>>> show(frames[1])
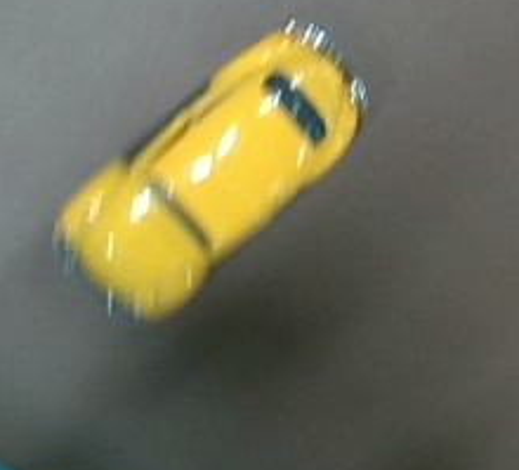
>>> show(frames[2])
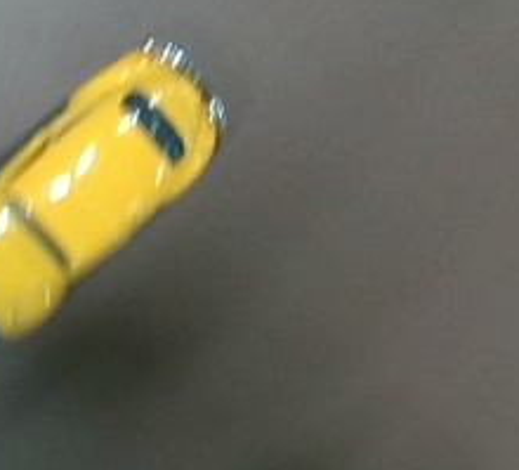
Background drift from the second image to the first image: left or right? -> right
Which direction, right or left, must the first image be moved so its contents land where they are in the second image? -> left
